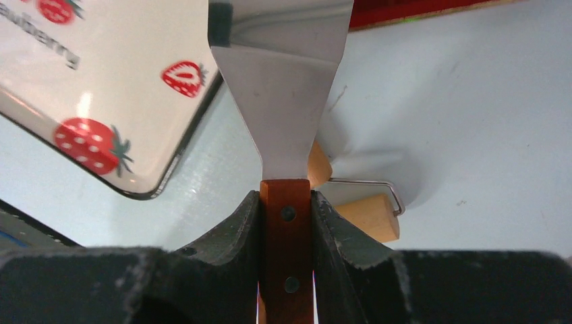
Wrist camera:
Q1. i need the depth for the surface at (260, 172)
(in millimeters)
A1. 279 mm.

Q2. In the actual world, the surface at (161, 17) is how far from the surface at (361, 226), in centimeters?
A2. 23.0 cm.

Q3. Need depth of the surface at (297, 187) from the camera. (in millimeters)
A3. 118 mm.

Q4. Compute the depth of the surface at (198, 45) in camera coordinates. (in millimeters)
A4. 227 mm.

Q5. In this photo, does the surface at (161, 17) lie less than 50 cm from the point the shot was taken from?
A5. Yep.

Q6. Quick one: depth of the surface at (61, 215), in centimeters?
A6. 38.9 cm.

